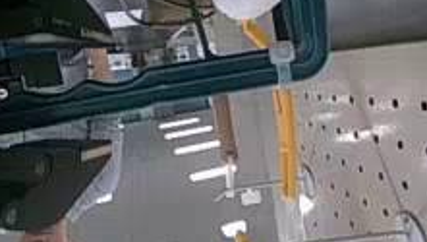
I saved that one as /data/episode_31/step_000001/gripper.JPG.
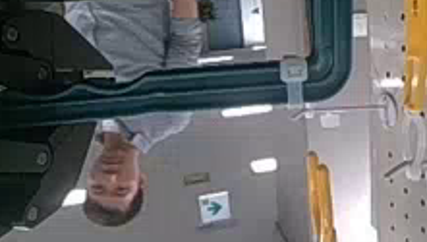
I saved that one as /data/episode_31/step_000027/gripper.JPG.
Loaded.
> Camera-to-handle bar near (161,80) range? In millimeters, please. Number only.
117
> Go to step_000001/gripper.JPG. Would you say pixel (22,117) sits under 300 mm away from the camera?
yes
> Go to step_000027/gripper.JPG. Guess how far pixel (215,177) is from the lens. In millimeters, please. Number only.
3688
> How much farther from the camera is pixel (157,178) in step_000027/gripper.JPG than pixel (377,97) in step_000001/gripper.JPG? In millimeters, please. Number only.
3444
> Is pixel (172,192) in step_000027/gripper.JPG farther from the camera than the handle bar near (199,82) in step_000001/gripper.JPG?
yes
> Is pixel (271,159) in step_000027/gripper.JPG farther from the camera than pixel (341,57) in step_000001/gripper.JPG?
yes
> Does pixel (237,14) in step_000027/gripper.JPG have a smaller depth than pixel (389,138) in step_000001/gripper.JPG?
no
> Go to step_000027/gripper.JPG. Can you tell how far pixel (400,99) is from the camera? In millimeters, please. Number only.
383
